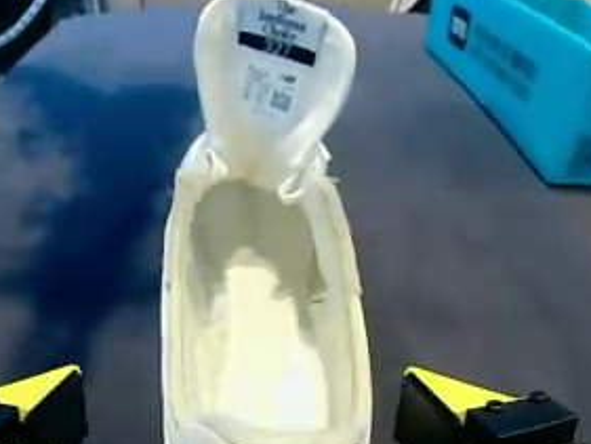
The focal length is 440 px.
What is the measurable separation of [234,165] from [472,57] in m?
0.437

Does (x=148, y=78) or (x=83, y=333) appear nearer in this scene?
(x=83, y=333)

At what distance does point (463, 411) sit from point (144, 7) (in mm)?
2082

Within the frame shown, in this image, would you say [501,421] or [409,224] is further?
[409,224]

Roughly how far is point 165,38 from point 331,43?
532 millimetres

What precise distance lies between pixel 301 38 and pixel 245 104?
0.039 metres

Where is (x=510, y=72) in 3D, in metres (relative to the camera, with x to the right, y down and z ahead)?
(0.241, -0.161, 0.430)

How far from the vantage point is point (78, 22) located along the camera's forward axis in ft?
2.327

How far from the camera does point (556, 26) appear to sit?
1.115ft

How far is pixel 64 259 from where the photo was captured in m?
0.276

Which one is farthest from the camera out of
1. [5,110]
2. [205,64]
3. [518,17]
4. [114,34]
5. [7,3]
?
[7,3]

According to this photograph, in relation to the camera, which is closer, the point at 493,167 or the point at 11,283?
the point at 11,283

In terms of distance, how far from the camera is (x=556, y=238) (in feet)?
1.078

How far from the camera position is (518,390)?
22.7 centimetres

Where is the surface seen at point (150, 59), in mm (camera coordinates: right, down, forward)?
(-194, -222, 553)

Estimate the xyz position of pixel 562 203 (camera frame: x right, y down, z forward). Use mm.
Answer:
(254, -17, 366)

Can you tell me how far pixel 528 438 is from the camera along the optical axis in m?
0.069

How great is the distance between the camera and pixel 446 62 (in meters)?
0.576

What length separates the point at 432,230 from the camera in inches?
12.88

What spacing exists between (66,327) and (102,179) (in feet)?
0.494

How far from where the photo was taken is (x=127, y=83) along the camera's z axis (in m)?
0.491

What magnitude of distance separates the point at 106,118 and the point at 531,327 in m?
0.429

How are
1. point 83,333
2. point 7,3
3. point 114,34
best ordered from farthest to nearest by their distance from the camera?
point 7,3, point 114,34, point 83,333
